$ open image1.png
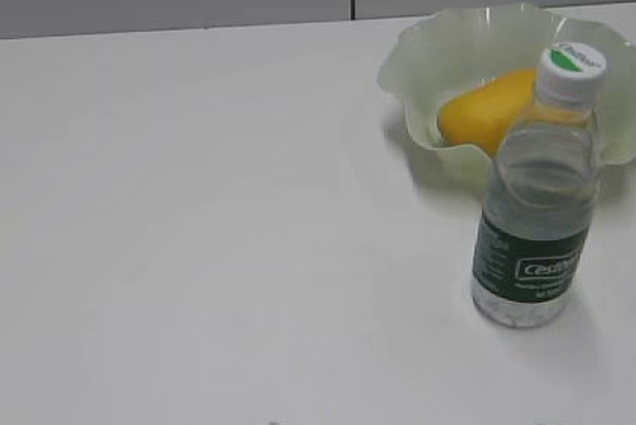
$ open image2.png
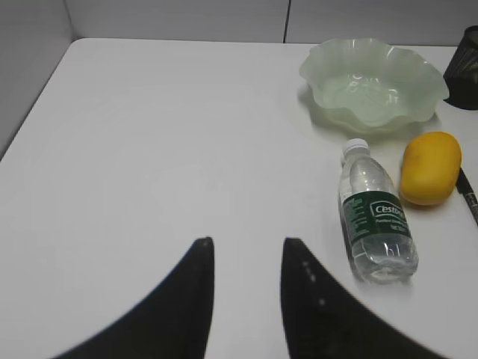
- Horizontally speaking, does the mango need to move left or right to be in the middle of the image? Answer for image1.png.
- left
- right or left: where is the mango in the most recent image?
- right
